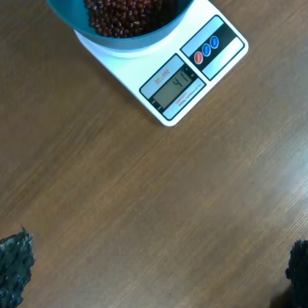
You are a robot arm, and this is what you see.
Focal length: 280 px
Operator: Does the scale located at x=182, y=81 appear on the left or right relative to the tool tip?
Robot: Right, that's it.
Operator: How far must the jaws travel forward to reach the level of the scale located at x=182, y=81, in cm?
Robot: Looks like 28.4cm.
